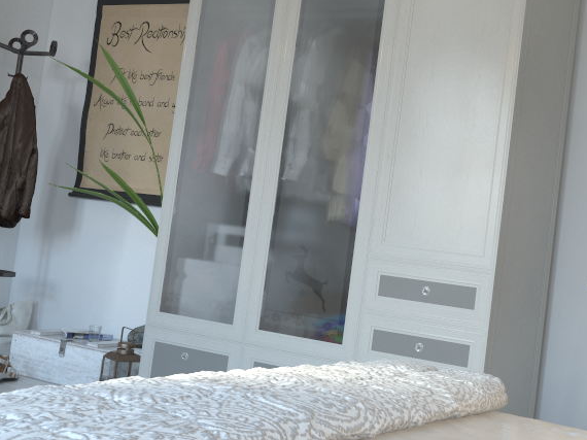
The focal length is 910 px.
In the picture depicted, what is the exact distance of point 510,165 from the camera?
2.99 metres

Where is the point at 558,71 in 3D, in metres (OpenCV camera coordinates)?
(1.00, -0.56, 3.36)

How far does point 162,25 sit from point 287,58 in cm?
150

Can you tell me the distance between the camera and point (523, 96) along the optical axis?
3.05 metres

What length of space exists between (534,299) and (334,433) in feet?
8.08

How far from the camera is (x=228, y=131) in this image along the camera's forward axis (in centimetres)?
617

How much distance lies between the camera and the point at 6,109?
15.0ft

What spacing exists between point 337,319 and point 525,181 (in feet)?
8.74

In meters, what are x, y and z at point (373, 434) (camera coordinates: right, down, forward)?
(0.10, 0.27, 1.14)

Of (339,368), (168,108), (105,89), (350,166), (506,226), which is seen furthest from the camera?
(350,166)

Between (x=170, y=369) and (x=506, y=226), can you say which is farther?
(x=170, y=369)

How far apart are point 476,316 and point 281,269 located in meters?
3.19

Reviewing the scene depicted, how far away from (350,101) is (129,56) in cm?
169

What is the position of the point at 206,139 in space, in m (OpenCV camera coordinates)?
(-0.59, -0.55, 6.26)

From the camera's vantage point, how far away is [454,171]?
10.1ft

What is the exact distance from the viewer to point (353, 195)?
5727 millimetres

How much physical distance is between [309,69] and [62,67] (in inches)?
71.0

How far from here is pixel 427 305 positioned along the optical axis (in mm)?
3076

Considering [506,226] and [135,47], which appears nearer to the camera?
[506,226]

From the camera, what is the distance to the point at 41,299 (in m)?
5.09

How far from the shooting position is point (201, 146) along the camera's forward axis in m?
6.28

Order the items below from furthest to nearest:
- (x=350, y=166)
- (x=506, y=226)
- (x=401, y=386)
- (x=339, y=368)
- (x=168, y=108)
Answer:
1. (x=350, y=166)
2. (x=168, y=108)
3. (x=506, y=226)
4. (x=339, y=368)
5. (x=401, y=386)

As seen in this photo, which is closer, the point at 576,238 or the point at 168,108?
the point at 576,238
